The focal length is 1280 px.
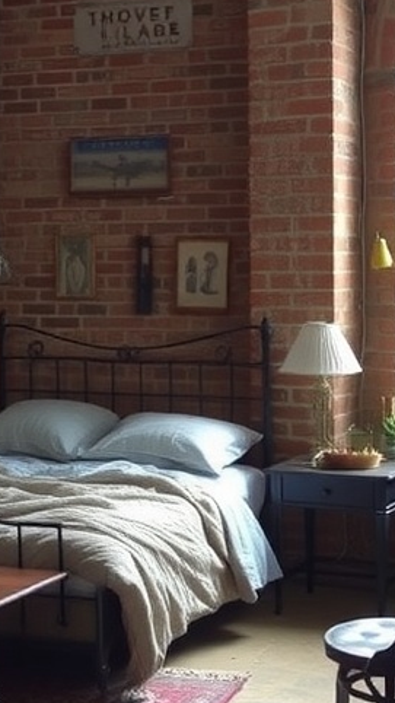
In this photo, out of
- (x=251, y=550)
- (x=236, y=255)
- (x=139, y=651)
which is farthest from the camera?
(x=236, y=255)

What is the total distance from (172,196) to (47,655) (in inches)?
97.2

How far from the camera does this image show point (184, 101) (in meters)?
6.21

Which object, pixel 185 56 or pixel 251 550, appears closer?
pixel 251 550

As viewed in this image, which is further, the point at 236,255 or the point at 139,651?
the point at 236,255

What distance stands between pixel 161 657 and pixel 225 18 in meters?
3.18

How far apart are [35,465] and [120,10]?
234 cm

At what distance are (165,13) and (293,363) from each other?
1.94 meters

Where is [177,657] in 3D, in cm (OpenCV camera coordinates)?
(-8, 118, 496)

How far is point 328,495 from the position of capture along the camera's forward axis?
5.41 metres

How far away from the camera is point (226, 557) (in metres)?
5.03

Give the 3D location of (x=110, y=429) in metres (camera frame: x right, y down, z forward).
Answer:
(-0.41, 0.36, 6.01)

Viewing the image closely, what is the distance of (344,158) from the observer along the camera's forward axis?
581 centimetres

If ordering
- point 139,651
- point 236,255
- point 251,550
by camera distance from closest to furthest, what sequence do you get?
point 139,651 → point 251,550 → point 236,255

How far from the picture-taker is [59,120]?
6469 mm

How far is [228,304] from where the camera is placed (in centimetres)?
616

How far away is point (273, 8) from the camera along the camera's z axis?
228 inches

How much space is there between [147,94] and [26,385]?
160 centimetres

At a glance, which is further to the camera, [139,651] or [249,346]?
[249,346]

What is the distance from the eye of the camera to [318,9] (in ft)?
18.7

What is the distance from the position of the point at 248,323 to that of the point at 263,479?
0.81 meters

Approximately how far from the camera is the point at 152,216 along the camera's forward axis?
6.32 metres

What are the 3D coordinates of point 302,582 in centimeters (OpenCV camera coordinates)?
(48, 106, 591)
